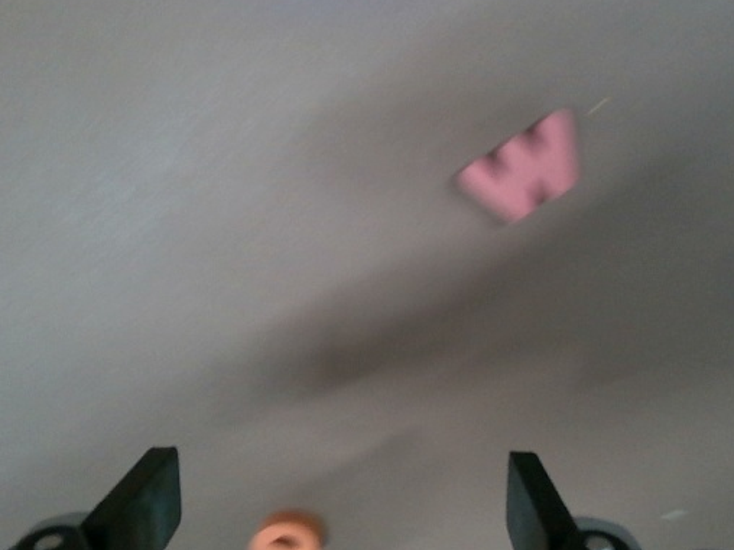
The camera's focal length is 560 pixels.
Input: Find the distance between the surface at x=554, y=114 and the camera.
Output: 173 millimeters
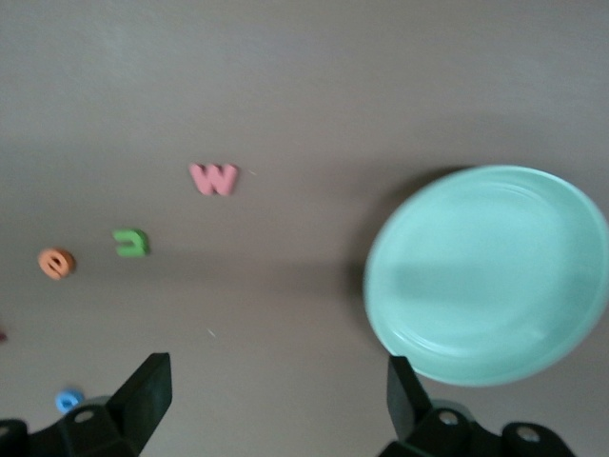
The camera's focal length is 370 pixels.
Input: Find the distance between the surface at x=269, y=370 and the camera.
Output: 362 millimeters
